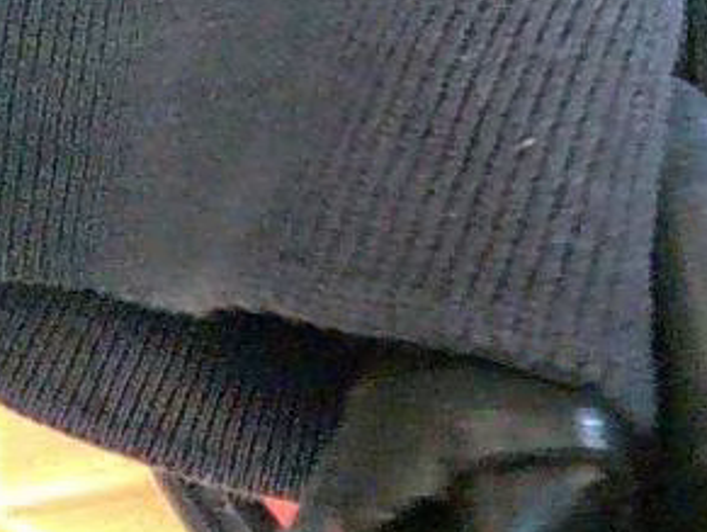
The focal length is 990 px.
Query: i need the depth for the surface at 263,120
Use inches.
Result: ~2.6 inches
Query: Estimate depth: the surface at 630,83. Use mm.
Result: ~61 millimetres
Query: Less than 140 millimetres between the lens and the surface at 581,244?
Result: yep
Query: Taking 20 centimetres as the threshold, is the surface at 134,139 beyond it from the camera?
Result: nope
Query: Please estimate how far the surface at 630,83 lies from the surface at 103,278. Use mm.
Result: ~39 millimetres
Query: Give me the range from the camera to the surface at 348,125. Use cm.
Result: ~6.2 centimetres
